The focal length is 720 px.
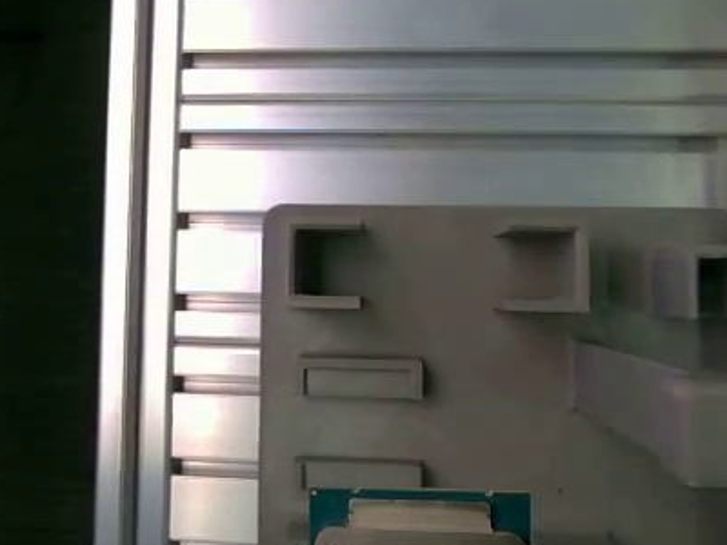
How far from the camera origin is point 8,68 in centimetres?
117.0

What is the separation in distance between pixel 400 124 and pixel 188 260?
0.122 metres

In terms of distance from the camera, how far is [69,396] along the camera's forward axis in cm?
116.5

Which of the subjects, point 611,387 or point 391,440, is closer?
point 611,387

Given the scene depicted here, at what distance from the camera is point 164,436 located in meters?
0.345

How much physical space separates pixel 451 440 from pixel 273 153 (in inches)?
6.26

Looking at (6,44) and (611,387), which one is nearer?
(611,387)

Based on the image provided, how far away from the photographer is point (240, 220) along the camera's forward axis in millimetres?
347

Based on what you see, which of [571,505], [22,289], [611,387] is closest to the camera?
[611,387]

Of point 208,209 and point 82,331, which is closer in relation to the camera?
point 208,209

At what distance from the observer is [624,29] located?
34.3cm

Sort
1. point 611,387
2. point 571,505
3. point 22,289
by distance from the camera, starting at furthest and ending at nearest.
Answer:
point 22,289 > point 571,505 > point 611,387

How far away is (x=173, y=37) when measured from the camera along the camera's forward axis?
34.5 cm

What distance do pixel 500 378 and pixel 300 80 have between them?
170mm

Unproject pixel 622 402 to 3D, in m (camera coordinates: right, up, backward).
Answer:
(0.093, -0.047, -0.269)

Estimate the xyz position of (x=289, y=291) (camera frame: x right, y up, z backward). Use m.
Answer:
(-0.031, -0.008, -0.298)

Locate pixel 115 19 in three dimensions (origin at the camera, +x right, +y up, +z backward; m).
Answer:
(-0.123, 0.126, -0.344)

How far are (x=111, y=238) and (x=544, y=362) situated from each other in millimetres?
213

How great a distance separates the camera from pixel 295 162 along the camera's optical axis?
1.134 ft

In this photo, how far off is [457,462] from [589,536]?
0.067m

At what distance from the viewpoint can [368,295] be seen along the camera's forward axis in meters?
0.338

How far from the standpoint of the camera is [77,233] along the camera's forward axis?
3.834 feet

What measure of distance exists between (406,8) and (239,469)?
0.237 metres
